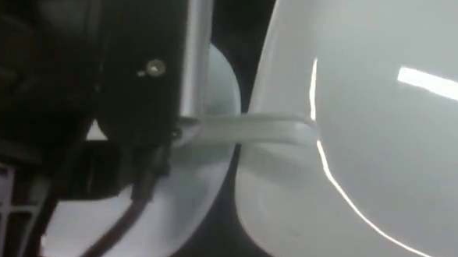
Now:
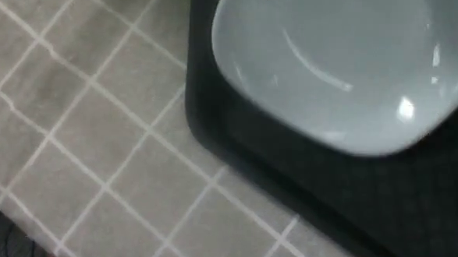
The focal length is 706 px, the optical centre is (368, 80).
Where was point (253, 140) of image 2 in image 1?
hidden
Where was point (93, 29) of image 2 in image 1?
out of view
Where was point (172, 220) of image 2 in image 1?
out of view
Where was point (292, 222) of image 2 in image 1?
out of view
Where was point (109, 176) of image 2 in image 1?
out of view
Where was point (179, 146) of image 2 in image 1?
out of view
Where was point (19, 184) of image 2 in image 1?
out of view
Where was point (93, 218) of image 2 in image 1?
out of view
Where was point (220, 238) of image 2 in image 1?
out of view
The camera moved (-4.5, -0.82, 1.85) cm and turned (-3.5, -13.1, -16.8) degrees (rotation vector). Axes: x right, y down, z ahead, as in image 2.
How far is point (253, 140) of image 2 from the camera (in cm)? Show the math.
Match in image 1: hidden, so can't triangulate
Depth by eye ≈ 38.0 cm
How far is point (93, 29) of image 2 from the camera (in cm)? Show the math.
Match in image 1: out of view, so can't triangulate
Depth by eye ≈ 41.2 cm
